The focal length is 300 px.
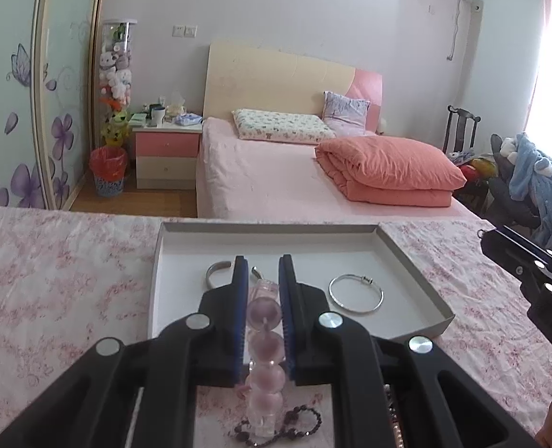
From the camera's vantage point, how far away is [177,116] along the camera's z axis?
6.265ft

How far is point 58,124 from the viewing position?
50.61 inches

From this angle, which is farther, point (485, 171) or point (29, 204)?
point (485, 171)

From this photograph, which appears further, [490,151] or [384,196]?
[490,151]

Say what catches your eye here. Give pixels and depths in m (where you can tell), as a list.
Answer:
- white tray (393, 280): 0.397 m
- pink bead bracelet (264, 352)

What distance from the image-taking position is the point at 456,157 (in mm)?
2196

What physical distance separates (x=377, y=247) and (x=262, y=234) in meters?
0.186

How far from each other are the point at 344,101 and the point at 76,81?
1999mm

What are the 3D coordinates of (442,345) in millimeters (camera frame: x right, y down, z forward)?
(203, 154, 298)

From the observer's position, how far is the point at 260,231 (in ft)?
1.346

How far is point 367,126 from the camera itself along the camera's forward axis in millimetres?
2369

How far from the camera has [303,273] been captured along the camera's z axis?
0.384 metres

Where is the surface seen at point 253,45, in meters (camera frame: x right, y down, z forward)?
(-0.161, -1.339, 1.922)

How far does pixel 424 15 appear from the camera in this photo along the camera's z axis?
6.726 feet

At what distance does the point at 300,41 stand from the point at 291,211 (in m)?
1.606

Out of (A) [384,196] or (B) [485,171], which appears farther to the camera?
(B) [485,171]

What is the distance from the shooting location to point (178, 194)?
197.8 cm

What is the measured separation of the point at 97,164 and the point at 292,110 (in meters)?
1.510
